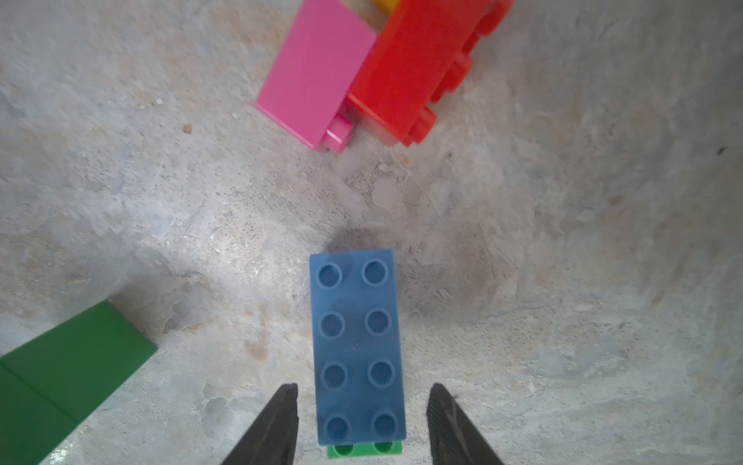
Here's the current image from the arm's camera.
Operator: What side-to-side motion aligns the claw with the green brick at (x=380, y=448)?
Robot: 0.7cm to the right
Operator: So how far away from us is the blue lego brick at (x=360, y=398) in this picture?
Robot: 8.8cm
Operator: up/down in my cam frame to face the green brick at (x=380, y=448)
Robot: down
Operator: Please tell me the depth of the green brick at (x=380, y=448) as seen from the camera.
Robot: 9.4cm
Operator: What side-to-side motion aligns the claw with the blue lego brick at (x=360, y=398)?
Robot: 0.1cm to the left
